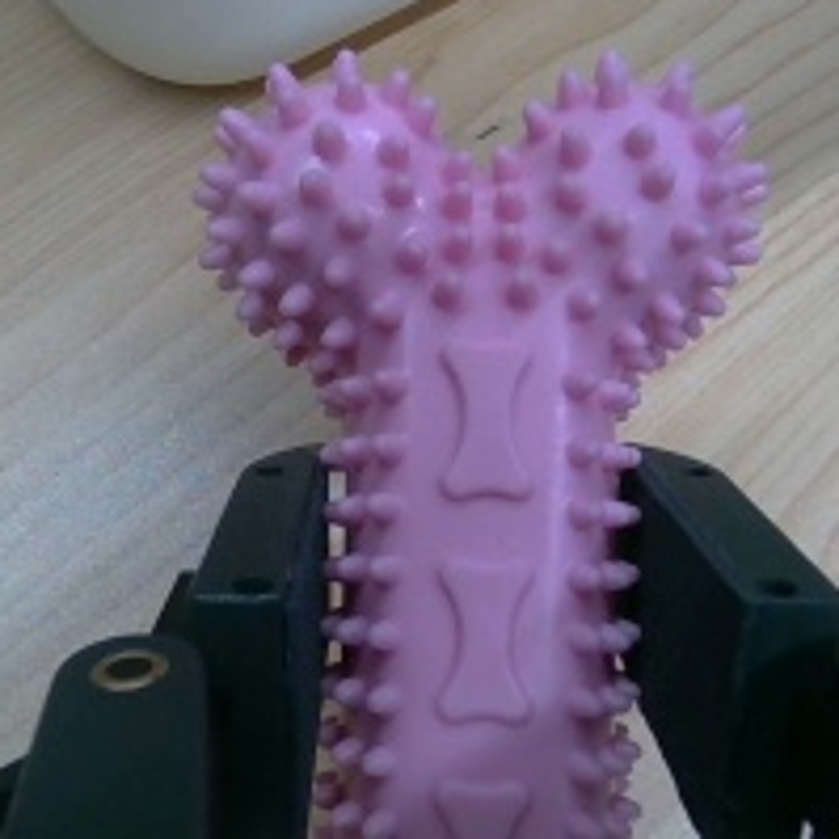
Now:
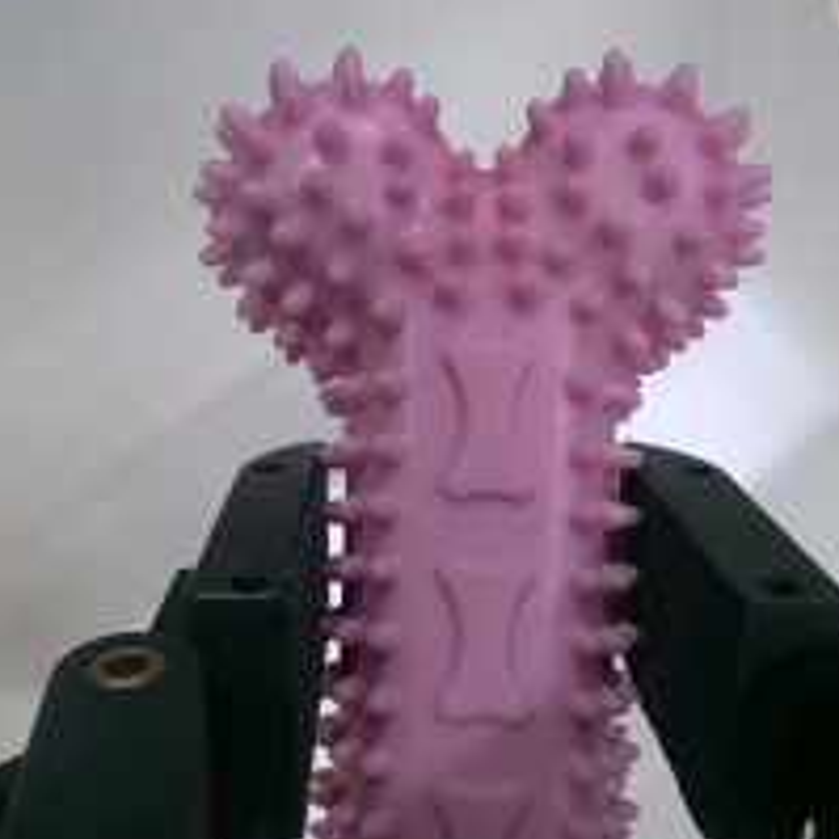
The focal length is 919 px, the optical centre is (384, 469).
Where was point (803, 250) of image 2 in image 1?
out of view
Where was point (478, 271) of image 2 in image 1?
moved
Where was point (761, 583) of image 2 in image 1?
on the gripper
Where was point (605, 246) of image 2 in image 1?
moved
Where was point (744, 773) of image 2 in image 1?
on the gripper
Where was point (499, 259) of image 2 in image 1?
moved
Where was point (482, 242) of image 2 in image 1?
moved
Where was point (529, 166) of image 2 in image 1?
moved
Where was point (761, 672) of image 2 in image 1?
on the gripper
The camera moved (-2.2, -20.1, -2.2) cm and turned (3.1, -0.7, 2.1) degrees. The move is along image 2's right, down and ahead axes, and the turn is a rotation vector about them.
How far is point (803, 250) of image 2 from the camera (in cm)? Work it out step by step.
In image 1: out of view, so can't triangulate
Estimated depth ≈ 25.5 cm
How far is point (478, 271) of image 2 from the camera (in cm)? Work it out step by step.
In image 1: it moved, so can't triangulate
Estimated depth ≈ 7.7 cm
